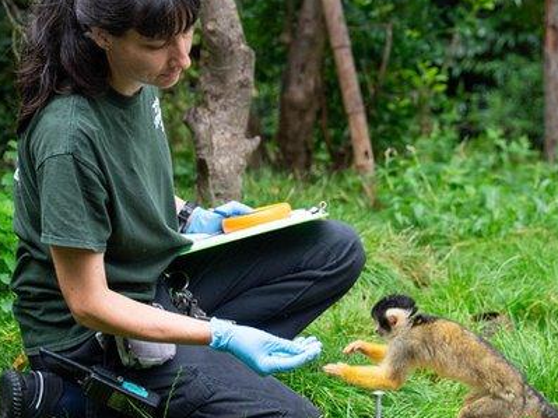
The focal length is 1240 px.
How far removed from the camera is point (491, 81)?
12890 mm

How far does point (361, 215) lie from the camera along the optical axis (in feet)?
20.4

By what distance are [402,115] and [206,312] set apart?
426 cm

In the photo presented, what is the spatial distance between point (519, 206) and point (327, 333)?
1977mm

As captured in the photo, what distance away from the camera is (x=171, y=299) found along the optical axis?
3912 millimetres

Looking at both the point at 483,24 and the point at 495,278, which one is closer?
the point at 495,278

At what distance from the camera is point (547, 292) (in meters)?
5.12

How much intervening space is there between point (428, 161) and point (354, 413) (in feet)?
10.4

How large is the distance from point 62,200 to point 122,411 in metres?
0.76

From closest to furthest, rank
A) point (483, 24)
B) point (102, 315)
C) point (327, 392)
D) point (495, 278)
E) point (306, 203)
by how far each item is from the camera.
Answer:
point (102, 315) → point (327, 392) → point (495, 278) → point (306, 203) → point (483, 24)

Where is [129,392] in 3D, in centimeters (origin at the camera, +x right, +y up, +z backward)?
(-43, -53, -359)

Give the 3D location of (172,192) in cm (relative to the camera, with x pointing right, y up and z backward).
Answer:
(-33, 5, -389)

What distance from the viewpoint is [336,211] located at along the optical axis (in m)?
6.24

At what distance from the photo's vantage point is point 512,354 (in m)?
4.47

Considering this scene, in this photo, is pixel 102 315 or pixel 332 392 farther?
pixel 332 392

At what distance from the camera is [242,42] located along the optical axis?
5584 millimetres

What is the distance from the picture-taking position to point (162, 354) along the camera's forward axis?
3.58 m

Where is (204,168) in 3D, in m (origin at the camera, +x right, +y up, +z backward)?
(-0.33, 0.18, -5.64)

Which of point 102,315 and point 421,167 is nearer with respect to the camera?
point 102,315

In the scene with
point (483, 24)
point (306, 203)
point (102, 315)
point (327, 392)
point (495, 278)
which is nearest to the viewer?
point (102, 315)

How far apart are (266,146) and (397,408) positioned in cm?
425

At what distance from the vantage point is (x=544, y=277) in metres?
5.31

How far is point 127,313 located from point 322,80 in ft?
14.7
